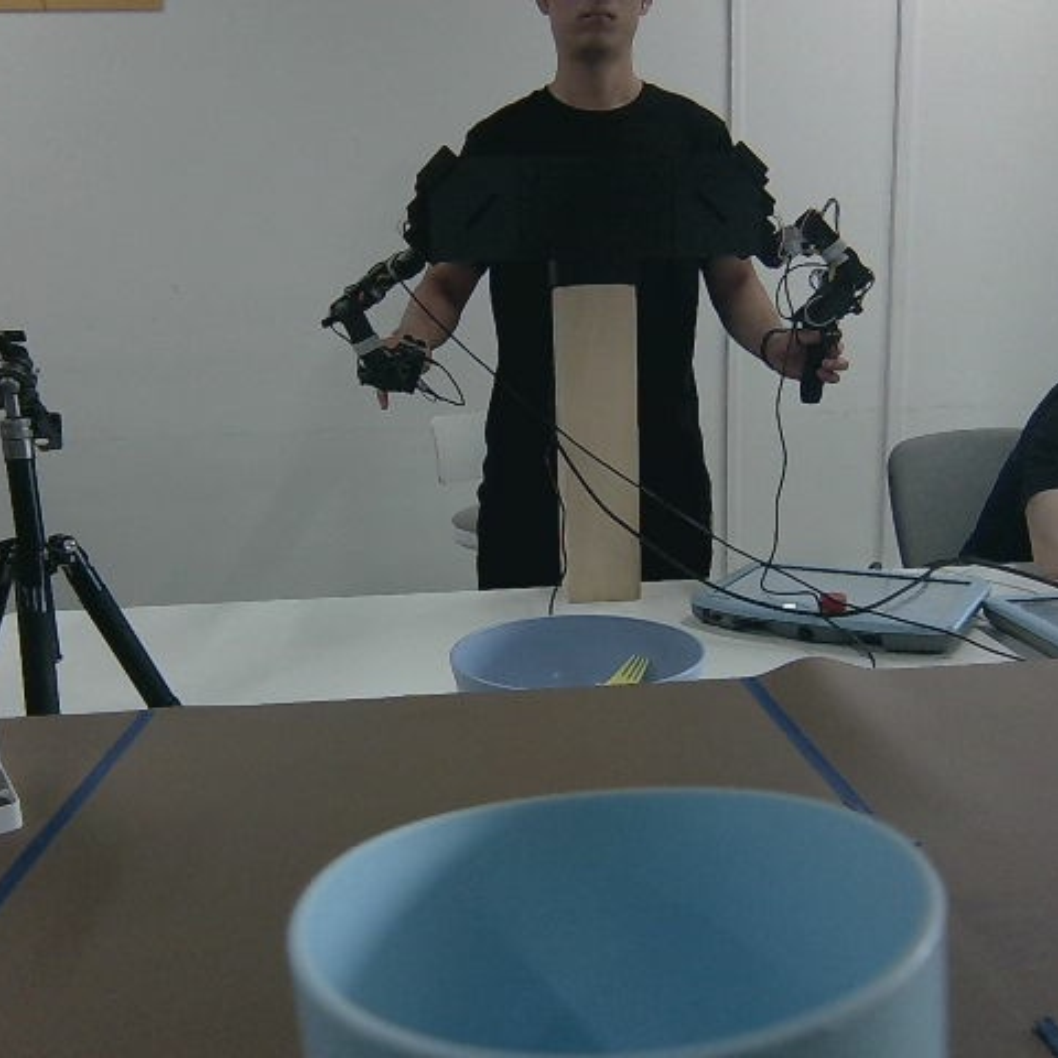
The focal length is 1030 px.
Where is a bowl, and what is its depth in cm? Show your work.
Position in the image: (567, 649)
Opposite edges: (450, 657), (701, 644)
Size in pixels = √((701 − 450)² + (657 − 644)²) = 251 px
Physical size ≈ 19.3 cm
Distance from the camera = focal length × physical size ÷ size in pixels = 1030 × 19.3 ÷ 251 = 79.2 cm
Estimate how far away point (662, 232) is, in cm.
121.6
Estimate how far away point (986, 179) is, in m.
2.521
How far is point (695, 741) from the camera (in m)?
0.526
